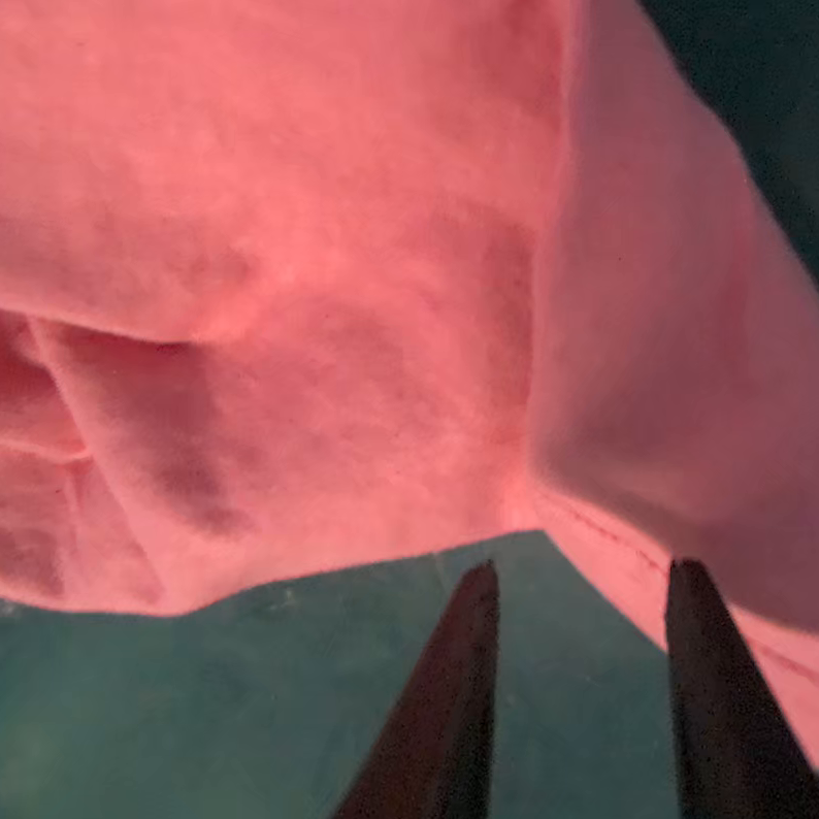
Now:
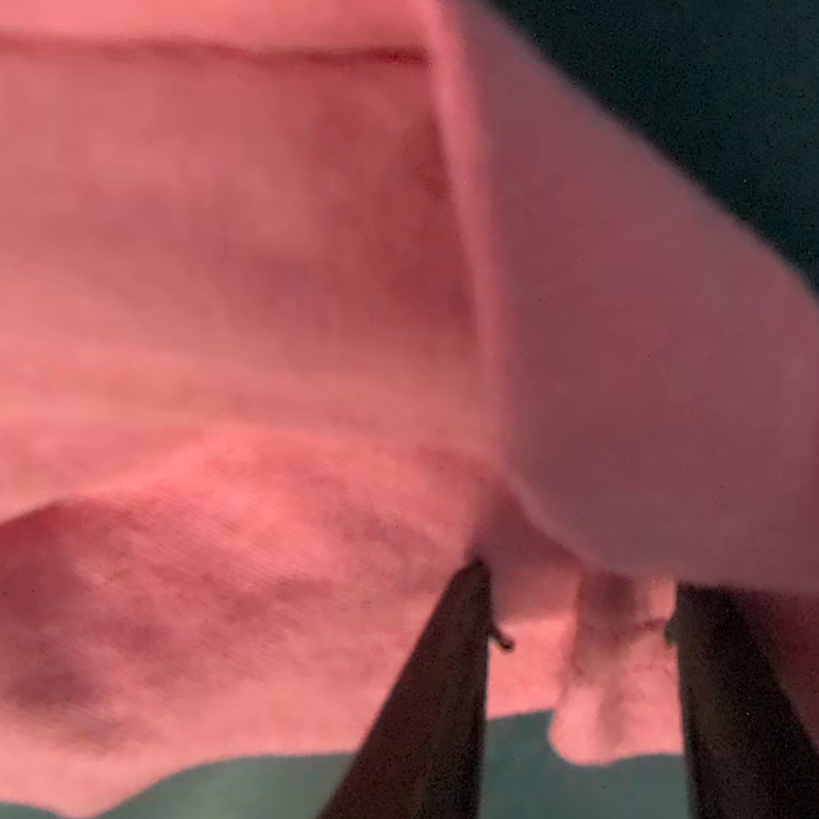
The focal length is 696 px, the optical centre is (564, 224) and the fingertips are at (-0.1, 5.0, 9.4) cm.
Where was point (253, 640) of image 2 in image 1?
[324, 464]
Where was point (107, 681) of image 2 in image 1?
[226, 482]
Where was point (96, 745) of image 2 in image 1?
[213, 526]
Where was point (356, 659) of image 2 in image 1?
[397, 491]
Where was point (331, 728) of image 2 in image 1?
[377, 540]
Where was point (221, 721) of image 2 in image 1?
[299, 522]
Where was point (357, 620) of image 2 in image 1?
[401, 461]
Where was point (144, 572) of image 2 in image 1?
[256, 410]
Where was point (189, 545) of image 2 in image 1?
[285, 393]
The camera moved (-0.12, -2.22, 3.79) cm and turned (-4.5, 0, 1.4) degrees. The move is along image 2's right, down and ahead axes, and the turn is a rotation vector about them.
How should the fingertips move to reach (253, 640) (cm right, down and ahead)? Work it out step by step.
In image 1: (324, 464)
Lens distortion: small
Without the rotation = (324, 464) rotated by (4.5, 0, -1.4) degrees = (335, 410)
Shift in y = 410 - 640 = -230 px
Pixels from centre = 410 - 224 = 186 px
Depth = (focal length * move down - pixels from centre * move ahead) / shift = (696 * (-2.22) - 186 * 3.79) / (-230) = (-1545.12 - 704.94) / (-230) = -2250.06 / (-230) = 9.8 cm
Right of the camera ≈ -4.4 cm
Down from the camera ≈ 5.5 cm
From the fingertips = (right, down, depth) - fingertips = (-4.4, 5.5, 9.8) - (-0.1, 5.0, 9.4) = (-4.3, 0.5, 0.4) cm
Is that point where the fingertips would close? maybe
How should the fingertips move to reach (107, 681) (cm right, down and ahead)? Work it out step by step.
In image 1: (226, 482)
Lens distortion: small
Without the rotation = (226, 482) rotated by (4.5, 0, -1.4) degrees = (240, 429)
Shift in y = 429 - 681 = -252 px
Pixels from centre = 429 - 224 = 205 px
Depth = (focal length * move down - pixels from centre * move ahead) / shift = (696 * (-2.22) - 205 * 3.79) / (-252) = (-1545.12 - 776.95) / (-252) = -2322.07 / (-252) = 9.2 cm
Right of the camera ≈ -6.1 cm
Down from the camera ≈ 5.7 cm
From the fingertips = (right, down, depth) - fingertips = (-6.1, 5.7, 9.2) - (-0.1, 5.0, 9.4) = (-6.0, 0.7, -0.2) cm
Is that point where the fingertips would close? no
